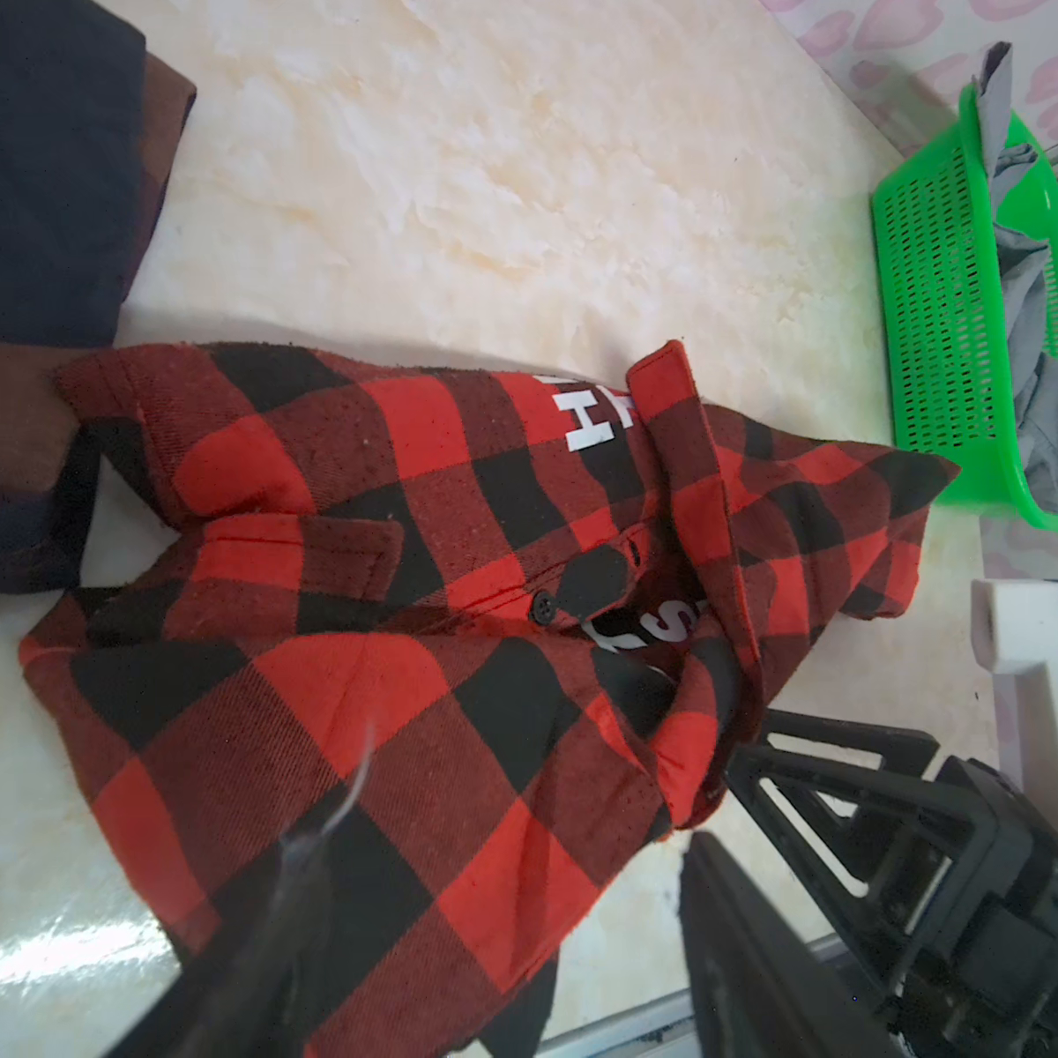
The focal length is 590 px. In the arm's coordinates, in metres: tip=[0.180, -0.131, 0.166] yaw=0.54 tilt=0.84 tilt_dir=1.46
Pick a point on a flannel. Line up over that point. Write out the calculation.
Flannel: pixel (495, 582)
Spot straight below the gripper: (347, 791)
Offset right in the picture: about 0.066 m
Offset up in the picture: about 0.054 m
Picture right, in the arm's axes = (cos(yaw), sin(yaw)) = (cos(0.54), sin(0.54)) = (0.858, 0.514)
Picture up, in the arm's axes = (-sin(yaw), cos(yaw)) = (-0.514, 0.858)
Move = offset right * picture right + offset up * picture up = 0.066 * (0.858, 0.514) + 0.054 * (-0.514, 0.858) = (0.029, 0.080) m
Goal = tip + move = (0.180, -0.131) + (0.029, 0.080) = (0.209, -0.051) m
Distance to move = sqrt(0.029^2 + 0.080^2) = 0.085 m
Lined up already (within 0.02 m)? 0.085 >= 0.02, so no
